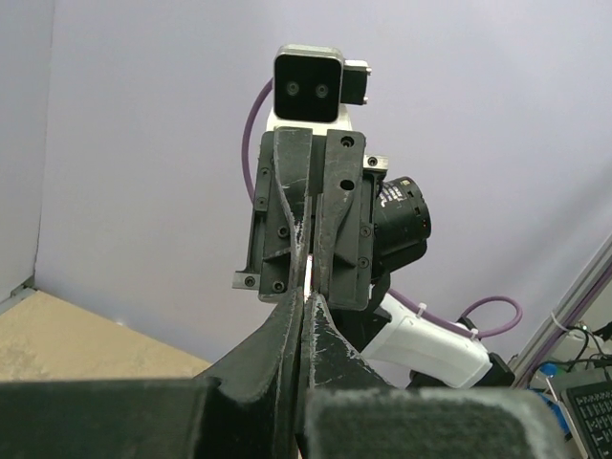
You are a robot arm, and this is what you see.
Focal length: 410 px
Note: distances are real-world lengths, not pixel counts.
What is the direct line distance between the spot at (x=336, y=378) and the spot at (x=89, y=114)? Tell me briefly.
Straight line: 869 mm.
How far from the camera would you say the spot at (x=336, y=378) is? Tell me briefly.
Depth: 76 mm.
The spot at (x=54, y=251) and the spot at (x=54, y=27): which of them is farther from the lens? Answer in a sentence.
It would be the spot at (x=54, y=251).
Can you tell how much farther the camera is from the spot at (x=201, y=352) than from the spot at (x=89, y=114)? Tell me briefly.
Approximately 158 mm.
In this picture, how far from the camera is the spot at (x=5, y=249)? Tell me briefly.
Estimated at 850 mm.
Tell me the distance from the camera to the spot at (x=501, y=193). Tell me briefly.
Around 684 mm.
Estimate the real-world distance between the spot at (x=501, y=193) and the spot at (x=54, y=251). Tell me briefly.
Around 938 mm, point to point.
